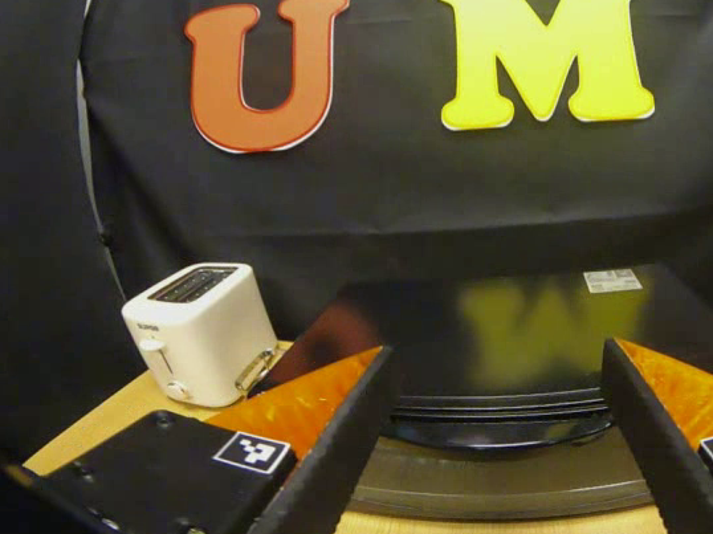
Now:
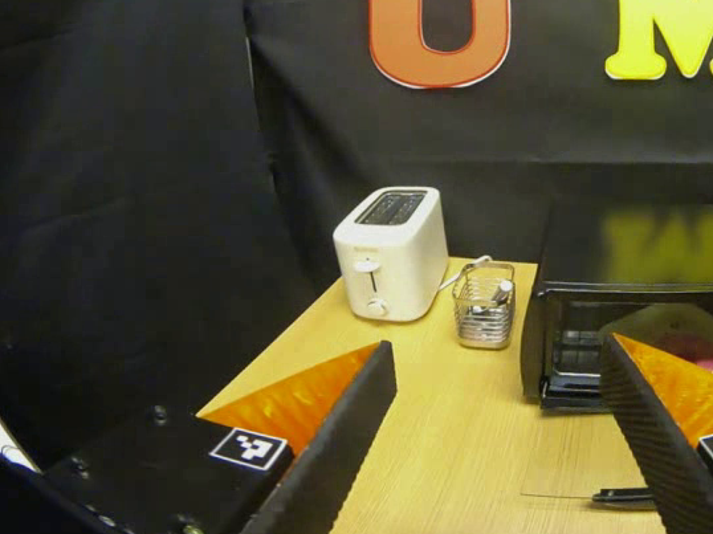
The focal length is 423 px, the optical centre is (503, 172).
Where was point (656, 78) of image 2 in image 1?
[504, 125]
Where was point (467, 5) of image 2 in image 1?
[288, 56]
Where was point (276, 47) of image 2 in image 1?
[108, 107]
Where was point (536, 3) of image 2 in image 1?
[364, 48]
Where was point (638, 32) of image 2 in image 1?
[479, 73]
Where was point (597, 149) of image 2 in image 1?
[434, 214]
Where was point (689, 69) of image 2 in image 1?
[543, 111]
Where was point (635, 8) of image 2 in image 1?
[475, 45]
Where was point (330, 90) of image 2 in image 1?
[157, 155]
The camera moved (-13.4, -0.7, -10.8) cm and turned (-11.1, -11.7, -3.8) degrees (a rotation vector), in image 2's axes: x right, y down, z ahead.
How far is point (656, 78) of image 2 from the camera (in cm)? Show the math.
In image 1: (504, 125)
Lens distortion: too large to triangulate
Depth ≈ 65.8 cm
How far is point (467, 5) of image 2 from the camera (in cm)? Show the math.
In image 1: (288, 56)
Lens distortion: too large to triangulate
Depth ≈ 67.3 cm
